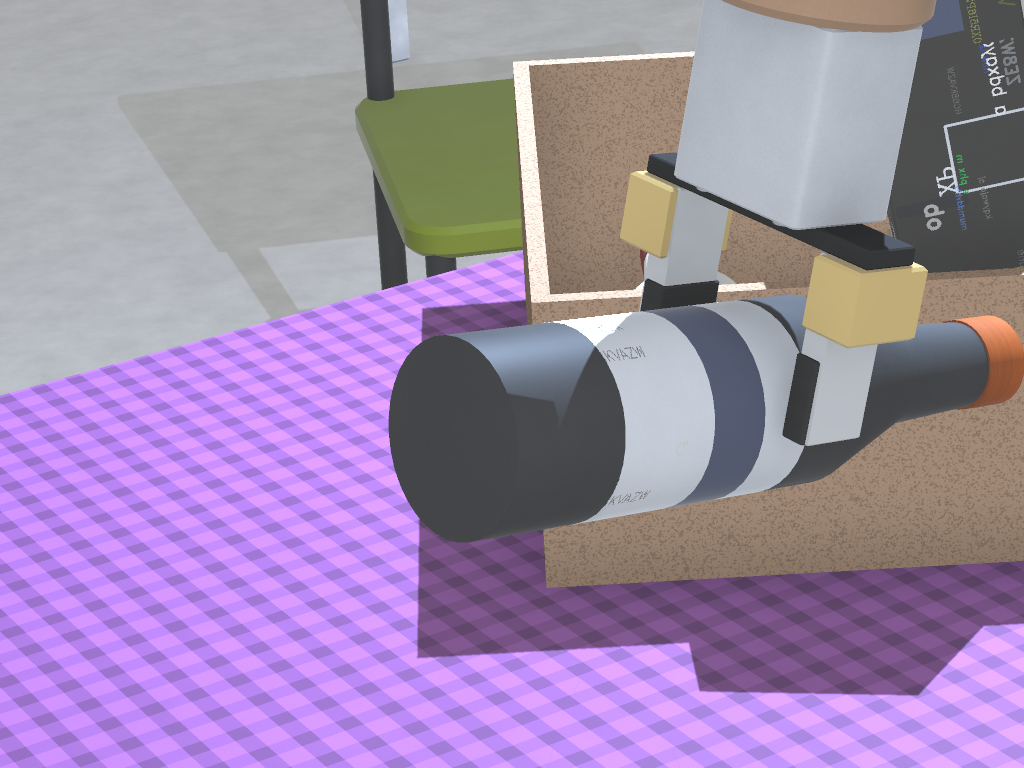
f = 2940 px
### For this image, is the camera closer to the point at 56,376 or not, when compared with the bottle located at 649,411? (yes/no)
No

### For this image, is the camera closer to the point at 9,299 or not, when compared with the point at 753,295? (yes/no)
No

### For this image, is the camera closer to the point at 766,400 or not, when compared with the point at 994,146? (yes/no)
Yes

### how far is the bottle located at 649,411 from the point at 56,376 in real life
Answer in m.
2.757

### Give me the direct distance from the point at 749,514 to the point at 994,146. Answer in m.
0.169

### What distance is the point at 700,734 from the camera at (m)?
1.038

### Could you tell me how far apart the point at 753,295 and the point at 766,400 really are (m)?
0.222

